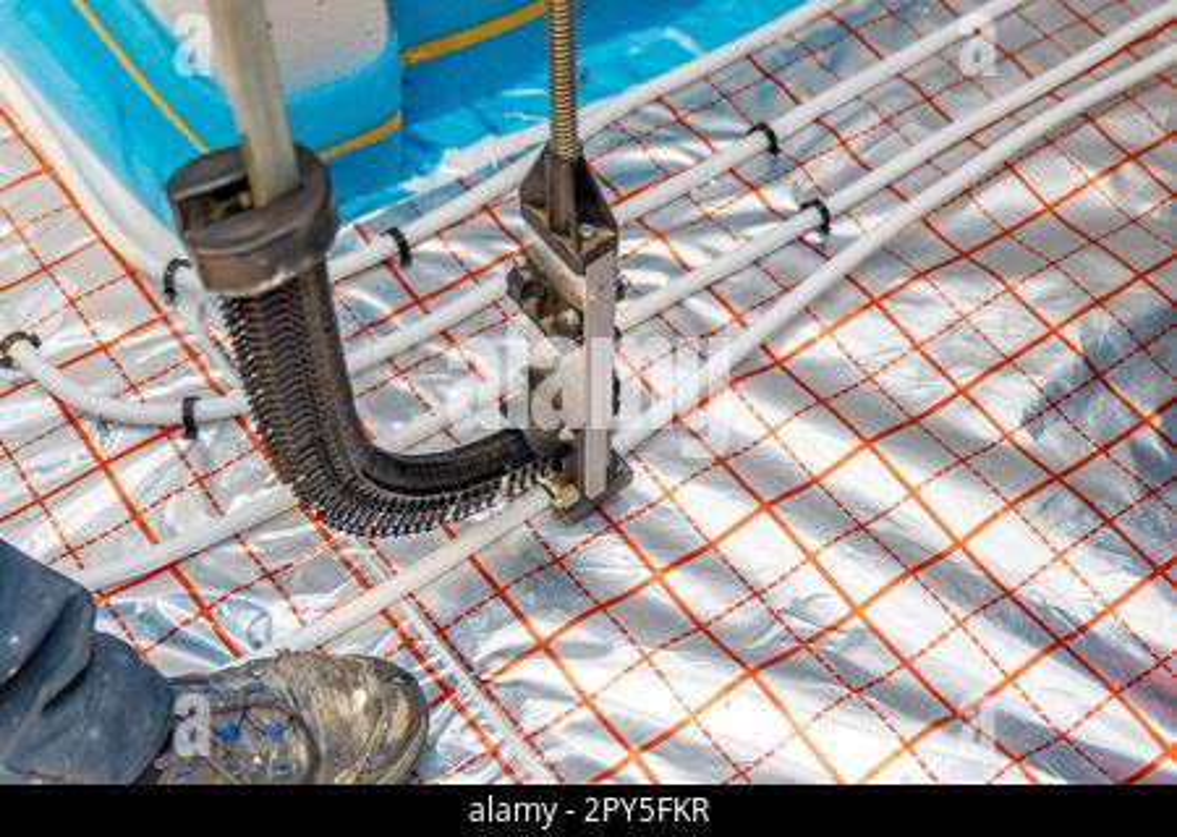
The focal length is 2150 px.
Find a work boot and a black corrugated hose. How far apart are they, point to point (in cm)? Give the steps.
Work boot: pixel (296, 725), depth: about 153.5 cm
Black corrugated hose: pixel (317, 364), depth: about 139.6 cm
Difference in the image plane: about 25.6 cm
Depth difference = 153.5 - 139.6 = 13.9 cm
Total distance = sqrt(difference in the image plane^2 + depth difference^2) = sqrt(25.6^2 + 13.9^2) = 29.1 cm
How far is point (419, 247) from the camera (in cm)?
188.0
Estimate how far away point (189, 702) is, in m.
1.51
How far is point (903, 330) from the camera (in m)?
1.81
